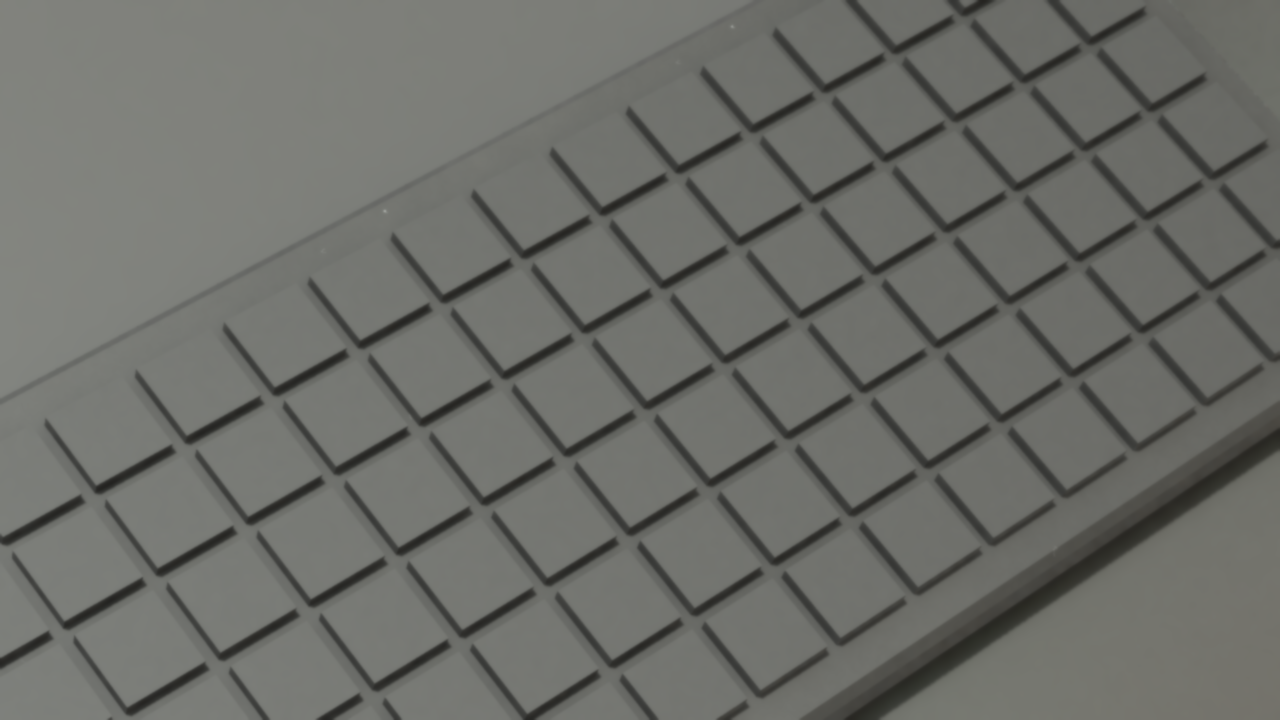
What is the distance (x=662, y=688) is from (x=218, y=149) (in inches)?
5.60

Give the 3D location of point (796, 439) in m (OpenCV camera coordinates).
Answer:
(0.029, 0.015, 0.623)

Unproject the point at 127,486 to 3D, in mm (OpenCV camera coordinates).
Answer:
(-90, 22, 589)

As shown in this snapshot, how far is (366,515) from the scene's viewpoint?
596 mm

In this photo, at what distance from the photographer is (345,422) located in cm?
60.1

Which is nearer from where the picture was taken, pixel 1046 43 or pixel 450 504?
pixel 450 504

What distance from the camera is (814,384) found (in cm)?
62.7

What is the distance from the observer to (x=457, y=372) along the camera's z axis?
0.612 m

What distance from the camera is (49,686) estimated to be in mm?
564

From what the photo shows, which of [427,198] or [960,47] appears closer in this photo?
[427,198]

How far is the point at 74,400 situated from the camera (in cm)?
59.6

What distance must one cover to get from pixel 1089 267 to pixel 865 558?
0.084 meters

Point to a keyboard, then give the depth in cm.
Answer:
[672,387], 62.0 cm

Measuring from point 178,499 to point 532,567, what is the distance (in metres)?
0.064

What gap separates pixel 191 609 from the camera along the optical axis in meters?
0.576

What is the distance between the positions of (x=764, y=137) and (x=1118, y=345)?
80 millimetres

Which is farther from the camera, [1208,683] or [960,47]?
[960,47]

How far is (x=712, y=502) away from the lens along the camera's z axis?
61.2 centimetres
